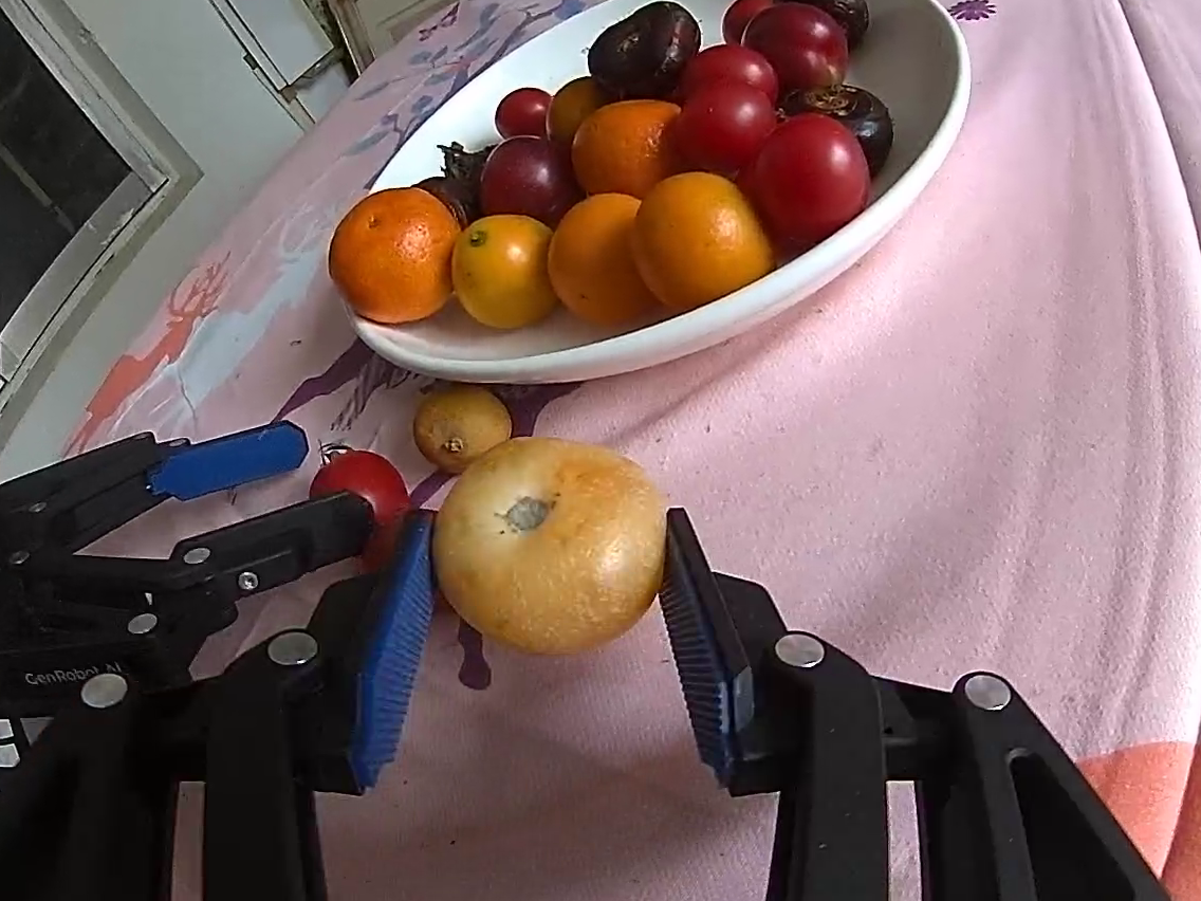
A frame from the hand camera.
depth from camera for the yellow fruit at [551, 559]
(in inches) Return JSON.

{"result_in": 4.1}

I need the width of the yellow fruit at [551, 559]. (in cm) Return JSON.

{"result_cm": 4.1}

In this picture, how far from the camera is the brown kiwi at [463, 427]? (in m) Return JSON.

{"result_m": 0.183}

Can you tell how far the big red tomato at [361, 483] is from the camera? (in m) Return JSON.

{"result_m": 0.177}

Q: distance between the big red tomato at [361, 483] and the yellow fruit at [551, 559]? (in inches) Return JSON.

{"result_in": 3.5}

